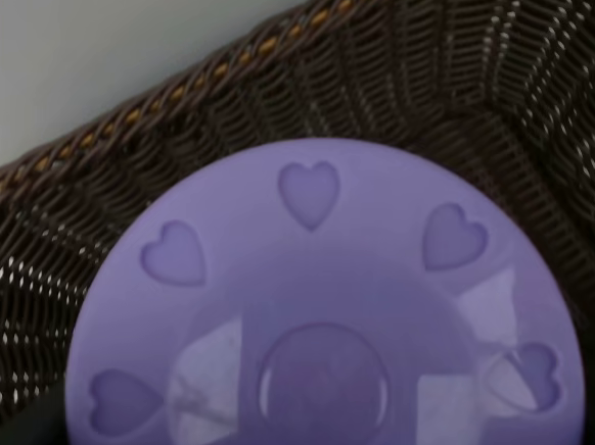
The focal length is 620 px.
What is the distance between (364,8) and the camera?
0.256 meters

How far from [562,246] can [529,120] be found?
65 millimetres

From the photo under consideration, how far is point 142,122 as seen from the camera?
25.4 centimetres

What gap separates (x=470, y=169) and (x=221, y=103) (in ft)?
0.441

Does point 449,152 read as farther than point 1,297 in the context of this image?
Yes

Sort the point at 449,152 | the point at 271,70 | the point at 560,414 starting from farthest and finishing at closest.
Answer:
1. the point at 449,152
2. the point at 271,70
3. the point at 560,414

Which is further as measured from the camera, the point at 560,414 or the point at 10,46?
the point at 10,46

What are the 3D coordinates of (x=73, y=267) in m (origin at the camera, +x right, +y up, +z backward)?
(-0.109, -0.022, -0.304)

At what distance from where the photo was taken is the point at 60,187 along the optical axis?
0.269 metres

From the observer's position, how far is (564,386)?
0.349ft

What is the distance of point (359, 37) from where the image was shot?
26.8 cm

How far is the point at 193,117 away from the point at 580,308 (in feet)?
0.650

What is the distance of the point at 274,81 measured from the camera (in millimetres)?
269

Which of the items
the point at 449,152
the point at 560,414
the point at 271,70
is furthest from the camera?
the point at 449,152

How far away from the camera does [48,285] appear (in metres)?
0.293

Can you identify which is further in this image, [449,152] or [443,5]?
[449,152]

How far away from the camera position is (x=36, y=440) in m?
0.111

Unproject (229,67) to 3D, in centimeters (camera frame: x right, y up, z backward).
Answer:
(-2.8, 6.3, -25.3)

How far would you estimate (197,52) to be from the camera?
0.977ft

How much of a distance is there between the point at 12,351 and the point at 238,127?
0.137 meters

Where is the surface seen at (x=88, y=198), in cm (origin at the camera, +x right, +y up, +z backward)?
(-9.3, 1.1, -27.8)

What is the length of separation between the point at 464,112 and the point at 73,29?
19.4cm

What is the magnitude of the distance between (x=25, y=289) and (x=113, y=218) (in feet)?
0.162
